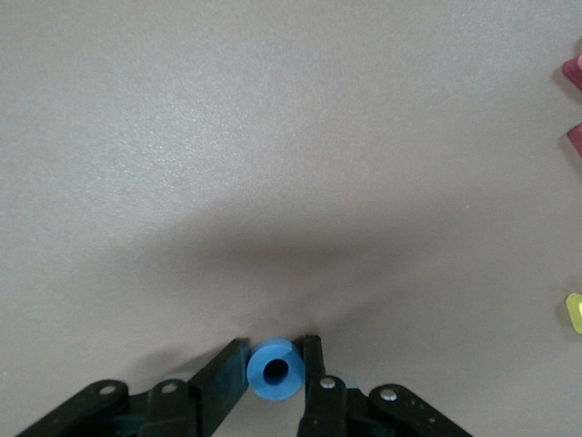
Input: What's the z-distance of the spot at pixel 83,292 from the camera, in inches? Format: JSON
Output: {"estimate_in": 5.6}
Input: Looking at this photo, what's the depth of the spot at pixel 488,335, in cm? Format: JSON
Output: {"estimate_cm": 16.6}
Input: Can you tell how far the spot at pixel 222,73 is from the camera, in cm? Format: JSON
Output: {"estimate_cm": 14.3}
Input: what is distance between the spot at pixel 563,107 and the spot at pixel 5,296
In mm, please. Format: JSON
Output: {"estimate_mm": 256}
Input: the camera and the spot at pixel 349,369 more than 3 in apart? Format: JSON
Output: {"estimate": true}
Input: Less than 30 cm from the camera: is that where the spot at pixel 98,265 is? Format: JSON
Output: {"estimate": true}
